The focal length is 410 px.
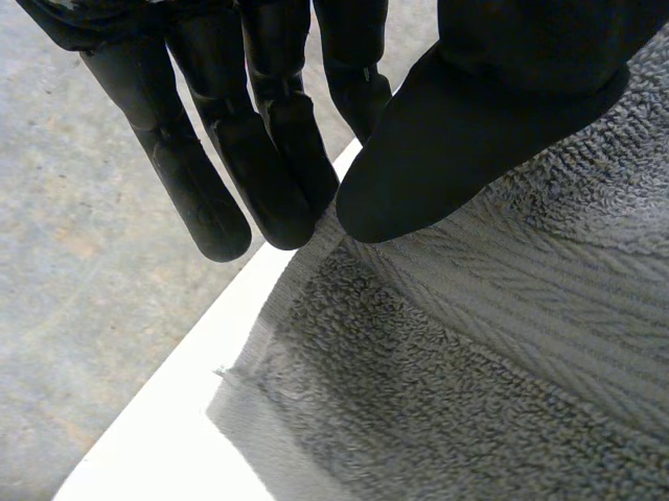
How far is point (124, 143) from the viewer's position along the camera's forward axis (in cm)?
42.6

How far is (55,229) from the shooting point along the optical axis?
16.27 inches

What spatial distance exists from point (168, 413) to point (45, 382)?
18.4cm

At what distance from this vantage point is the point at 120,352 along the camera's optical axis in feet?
1.49

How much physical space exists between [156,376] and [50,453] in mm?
137

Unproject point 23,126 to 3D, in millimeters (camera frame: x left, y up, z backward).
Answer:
(300, 123, -391)

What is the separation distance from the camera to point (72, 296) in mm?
428

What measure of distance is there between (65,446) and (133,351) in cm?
12.3

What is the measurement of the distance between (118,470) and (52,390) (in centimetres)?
15.4

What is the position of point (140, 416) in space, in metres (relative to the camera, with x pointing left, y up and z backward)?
(0.190, -0.159, -0.396)

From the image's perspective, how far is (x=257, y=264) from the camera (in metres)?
0.46

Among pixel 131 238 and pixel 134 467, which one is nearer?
pixel 134 467

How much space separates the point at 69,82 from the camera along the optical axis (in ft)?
1.31

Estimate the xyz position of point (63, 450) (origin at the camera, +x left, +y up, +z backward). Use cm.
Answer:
(29.8, -21.6, -44.5)

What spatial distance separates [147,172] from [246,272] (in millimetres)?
150

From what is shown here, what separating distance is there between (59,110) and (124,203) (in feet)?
0.35

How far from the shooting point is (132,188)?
0.43 m

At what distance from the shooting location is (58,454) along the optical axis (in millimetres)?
444

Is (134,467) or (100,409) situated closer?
(134,467)

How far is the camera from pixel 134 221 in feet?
1.44

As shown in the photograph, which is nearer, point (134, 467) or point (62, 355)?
point (134, 467)
